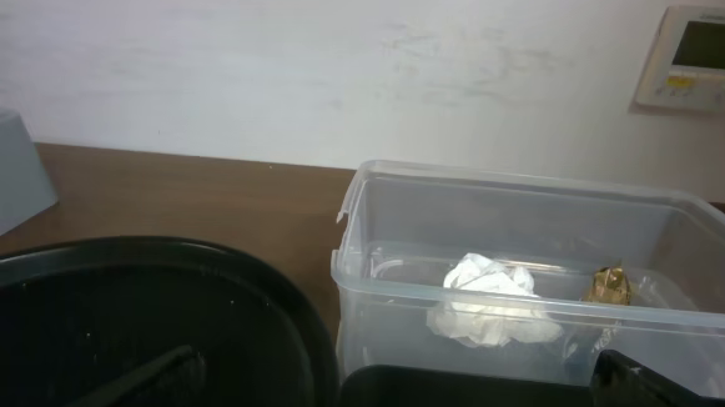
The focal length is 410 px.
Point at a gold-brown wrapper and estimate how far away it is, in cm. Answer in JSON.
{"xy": [612, 289], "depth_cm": 36.7}
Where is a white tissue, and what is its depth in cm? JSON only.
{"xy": [472, 322], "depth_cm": 23.2}
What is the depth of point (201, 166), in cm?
58.5
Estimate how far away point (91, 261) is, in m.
0.365
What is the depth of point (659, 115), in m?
0.583
